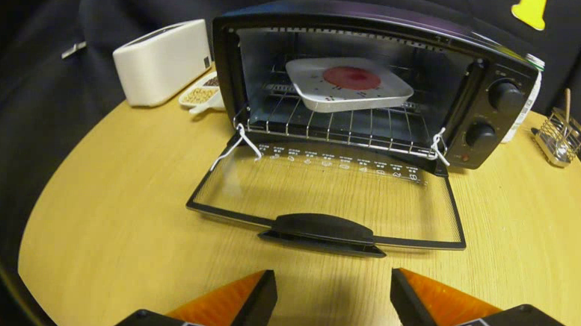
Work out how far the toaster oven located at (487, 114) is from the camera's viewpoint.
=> 7.8 inches
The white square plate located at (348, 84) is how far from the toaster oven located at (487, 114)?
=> 6.8 inches
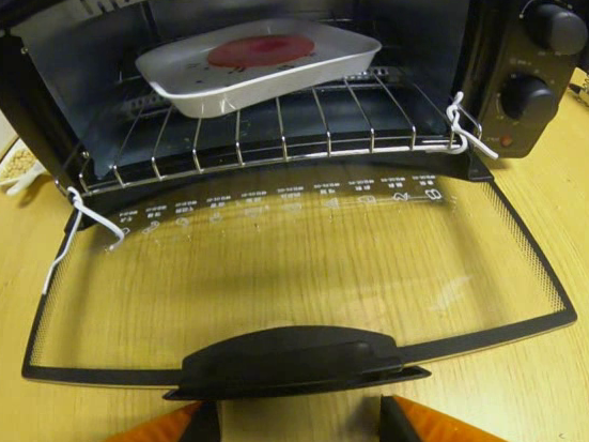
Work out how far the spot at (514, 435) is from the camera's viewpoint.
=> 4.8 inches
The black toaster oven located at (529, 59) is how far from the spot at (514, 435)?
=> 9.6 inches
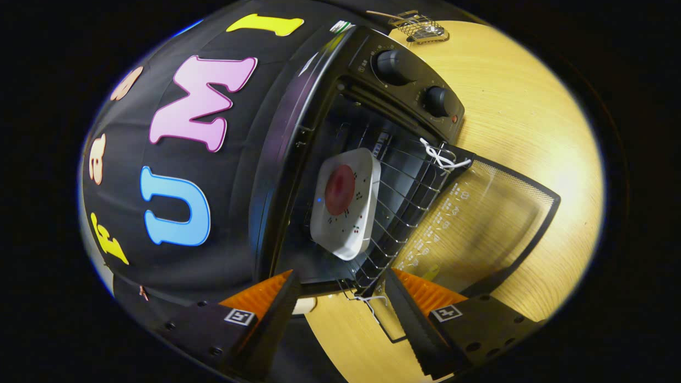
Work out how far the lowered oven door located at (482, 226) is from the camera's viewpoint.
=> 6.2 inches
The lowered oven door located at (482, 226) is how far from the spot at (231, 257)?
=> 31.0 inches
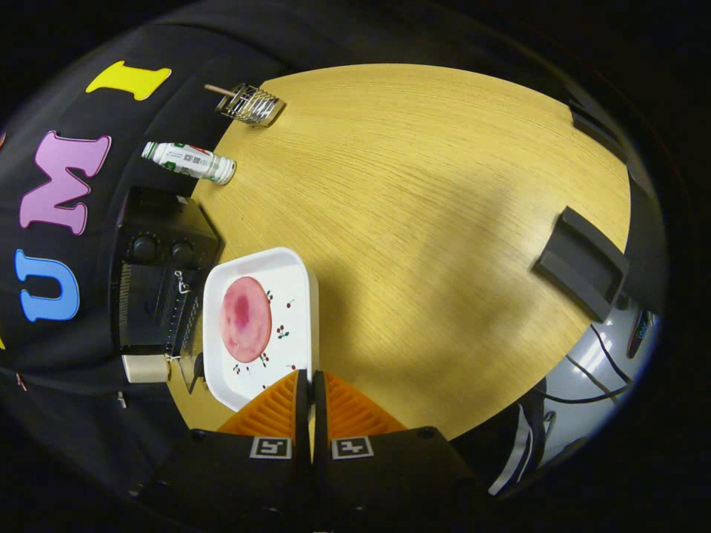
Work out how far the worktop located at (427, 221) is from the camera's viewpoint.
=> 8.4 inches
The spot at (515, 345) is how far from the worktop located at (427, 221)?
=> 5.9 inches
